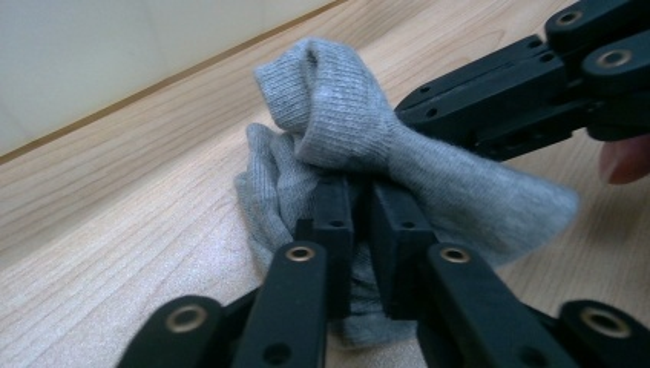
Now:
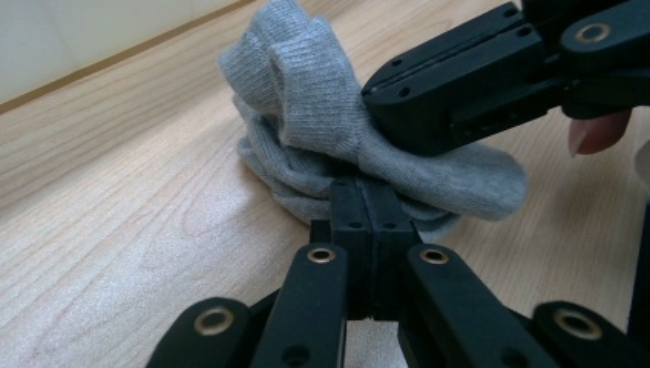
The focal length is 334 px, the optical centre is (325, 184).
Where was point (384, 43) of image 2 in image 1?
[438, 53]
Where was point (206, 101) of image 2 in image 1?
hidden
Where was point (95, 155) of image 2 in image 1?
[183, 150]
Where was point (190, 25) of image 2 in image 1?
[260, 38]
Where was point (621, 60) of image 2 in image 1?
on the gripper
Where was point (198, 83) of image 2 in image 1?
hidden
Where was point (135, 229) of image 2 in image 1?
[218, 215]
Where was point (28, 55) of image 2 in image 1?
[134, 64]
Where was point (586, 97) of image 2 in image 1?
on the gripper
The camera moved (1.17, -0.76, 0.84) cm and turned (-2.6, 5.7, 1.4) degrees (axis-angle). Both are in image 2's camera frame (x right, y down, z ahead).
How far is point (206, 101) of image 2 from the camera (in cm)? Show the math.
In image 1: hidden, so can't triangulate
Estimated depth ≈ 14.1 cm
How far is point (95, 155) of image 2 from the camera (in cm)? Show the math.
In image 1: (183, 150)
Lens distortion: small
With the camera's turn undone = (183, 150) rotated by (2.6, -5.7, -1.4) degrees = (140, 137)
Shift in x = 140 − 95 = 45 px
Pixels from centre = 140 − 325 = -185 px
Depth = (focal length × move right − pixels from centre × move ahead) / shift = (334 × 1.17 − (-185) × 0.84) / 45 = (390.78 − (-155.4)) / 45 = 546.18 / 45 = 12.1 cm
